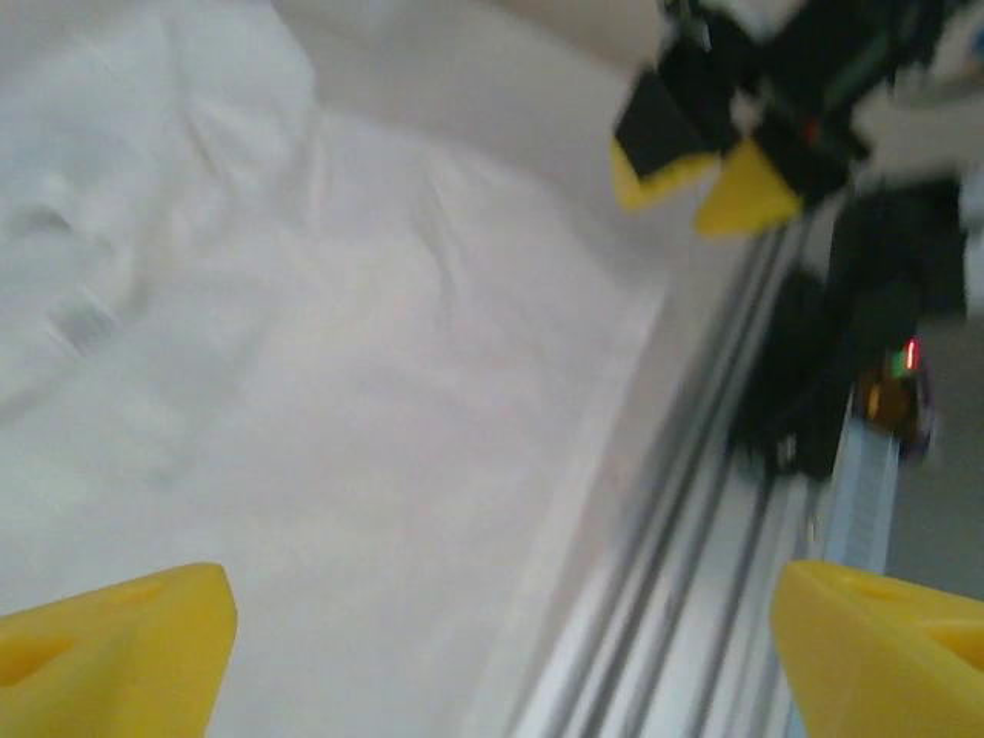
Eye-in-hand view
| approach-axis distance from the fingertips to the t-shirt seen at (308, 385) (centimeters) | 24 |
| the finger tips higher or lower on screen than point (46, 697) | higher |
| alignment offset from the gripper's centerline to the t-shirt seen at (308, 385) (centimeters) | 11 to the left, 9 down |
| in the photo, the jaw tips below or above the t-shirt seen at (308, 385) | below |
